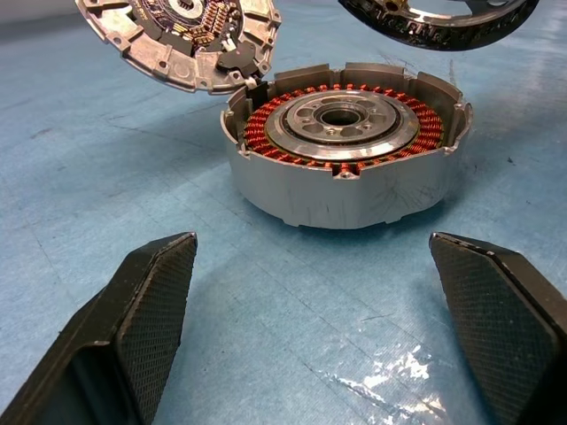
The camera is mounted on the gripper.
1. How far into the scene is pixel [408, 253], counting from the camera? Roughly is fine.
5 in.
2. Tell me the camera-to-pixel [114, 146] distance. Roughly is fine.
8 in.
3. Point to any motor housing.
[341, 147]
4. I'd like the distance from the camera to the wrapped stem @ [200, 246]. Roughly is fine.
Not in this picture.
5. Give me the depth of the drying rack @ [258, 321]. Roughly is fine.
Not in this picture.
